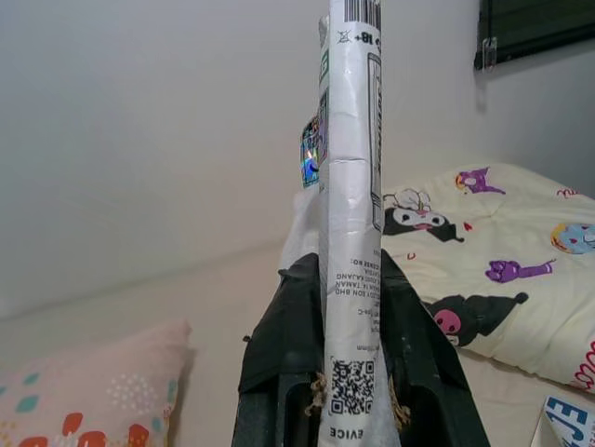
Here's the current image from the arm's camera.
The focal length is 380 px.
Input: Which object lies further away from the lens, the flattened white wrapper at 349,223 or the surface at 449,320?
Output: The surface at 449,320
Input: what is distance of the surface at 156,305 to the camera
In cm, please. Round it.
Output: 86 centimetres
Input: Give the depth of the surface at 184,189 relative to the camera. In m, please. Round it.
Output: 0.90 metres
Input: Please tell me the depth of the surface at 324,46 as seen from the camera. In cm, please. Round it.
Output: 9 centimetres
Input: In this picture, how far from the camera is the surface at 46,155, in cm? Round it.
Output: 81 centimetres
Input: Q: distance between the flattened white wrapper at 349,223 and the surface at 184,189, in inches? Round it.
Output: 35 inches
